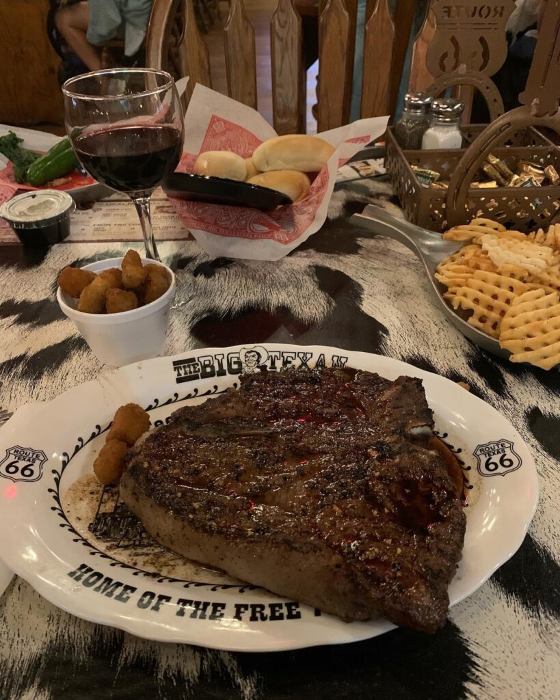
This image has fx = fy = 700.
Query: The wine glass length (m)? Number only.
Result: 0.170
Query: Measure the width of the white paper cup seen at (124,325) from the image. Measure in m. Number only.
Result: 0.087
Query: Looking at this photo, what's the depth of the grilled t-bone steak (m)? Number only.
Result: 0.430
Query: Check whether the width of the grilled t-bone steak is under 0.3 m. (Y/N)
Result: Y
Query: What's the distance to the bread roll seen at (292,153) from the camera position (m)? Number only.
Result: 0.791
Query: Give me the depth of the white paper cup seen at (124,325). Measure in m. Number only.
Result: 0.551
